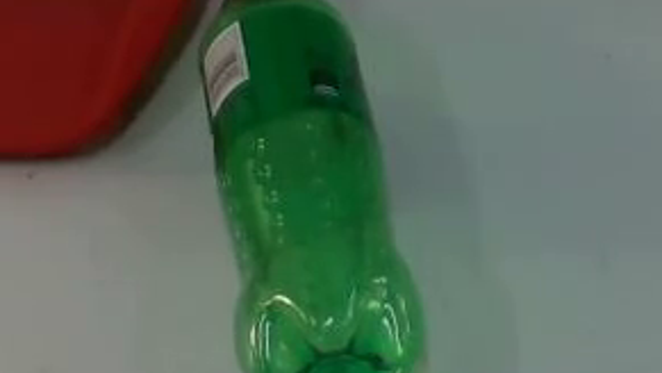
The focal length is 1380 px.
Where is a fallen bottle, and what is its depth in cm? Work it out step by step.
Location: (299, 183)
Endpoints: (216, 179), (381, 157)
Apparent size = √((381 - 216)² + (179 - 157)²) = 166 px
Real size ≈ 6.0 cm
Distance = focal length · real size / apparent size = 1380 · 6.0 / 166 = 49.9 cm
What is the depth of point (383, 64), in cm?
59.4
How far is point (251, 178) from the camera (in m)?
0.482
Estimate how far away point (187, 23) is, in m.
0.605
